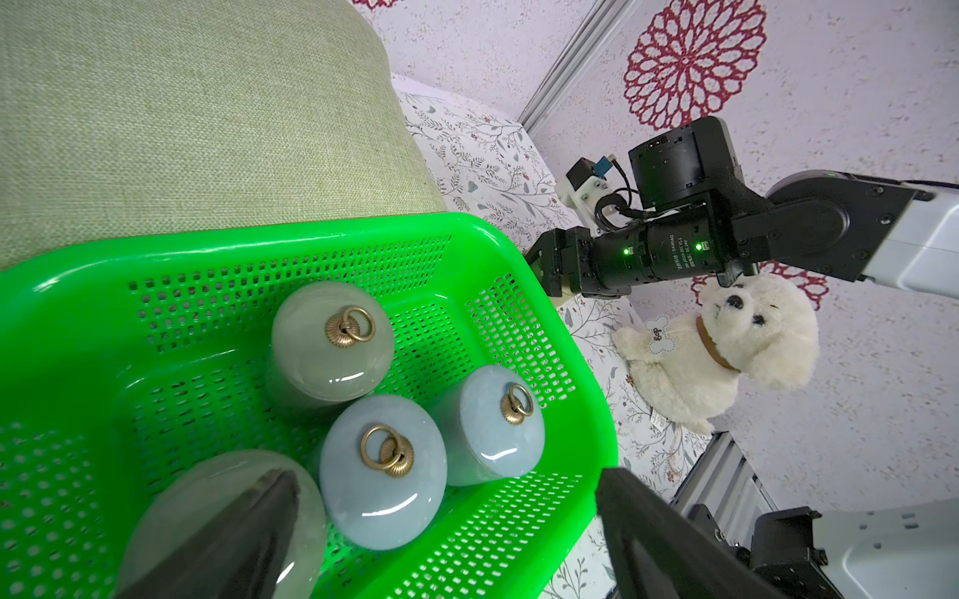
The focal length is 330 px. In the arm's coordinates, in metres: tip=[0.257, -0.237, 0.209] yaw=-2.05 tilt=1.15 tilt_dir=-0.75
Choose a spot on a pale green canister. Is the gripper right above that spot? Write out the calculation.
Pale green canister: at (172, 497)
Spot straight below the gripper: (348, 512)
Offset right in the image ≈ -0.077 m
Offset up in the image ≈ 0.002 m
Image right, in the arm's axes = (cos(yaw), sin(yaw)) = (cos(-2.05), sin(-2.05)) = (-0.461, -0.887)
Image up, in the arm's axes = (-sin(yaw), cos(yaw)) = (0.887, -0.461)
Move = offset right · image right + offset up · image up = -0.077 · (-0.461, -0.887) + 0.002 · (0.887, -0.461) = (0.037, 0.067) m
Target = tip + move = (0.257, -0.237) + (0.037, 0.067) = (0.294, -0.170) m
Distance to move = √(0.037² + 0.067²) = 0.077 m
Lined up (within 0.02 m)? 0.077 ≥ 0.02, so no
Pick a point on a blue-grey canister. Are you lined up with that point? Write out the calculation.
Blue-grey canister: at (383, 503)
Spot straight below the gripper: (348, 512)
Offset right in the image ≈ 0.017 m
Offset up in the image ≈ 0.004 m
Image right, in the arm's axes = (cos(yaw), sin(yaw)) = (cos(-2.05), sin(-2.05)) = (-0.461, -0.887)
Image up, in the arm's axes = (-sin(yaw), cos(yaw)) = (0.887, -0.461)
Move = offset right · image right + offset up · image up = 0.017 · (-0.461, -0.887) + 0.004 · (0.887, -0.461) = (-0.004, -0.017) m
Target = tip + move = (0.257, -0.237) + (-0.004, -0.017) = (0.253, -0.254) m
Distance to move = √((-0.004)² + (-0.017)²) = 0.017 m
Lined up (within 0.02 m)? 0.017 < 0.02, so yes
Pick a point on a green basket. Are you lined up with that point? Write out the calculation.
Green basket: at (311, 231)
Spot straight below the gripper: (348, 512)
Offset right in the image ≈ -0.056 m
Offset up in the image ≈ 0.156 m
Image right, in the arm's axes = (cos(yaw), sin(yaw)) = (cos(-2.05), sin(-2.05)) = (-0.461, -0.887)
Image up, in the arm's axes = (-sin(yaw), cos(yaw)) = (0.887, -0.461)
Move = offset right · image right + offset up · image up = -0.056 · (-0.461, -0.887) + 0.156 · (0.887, -0.461) = (0.164, -0.022) m
Target = tip + move = (0.257, -0.237) + (0.164, -0.022) = (0.421, -0.259) m
Distance to move = √(0.164² + (-0.022)²) = 0.165 m
Lined up (within 0.02 m)? 0.165 ≥ 0.02, so no
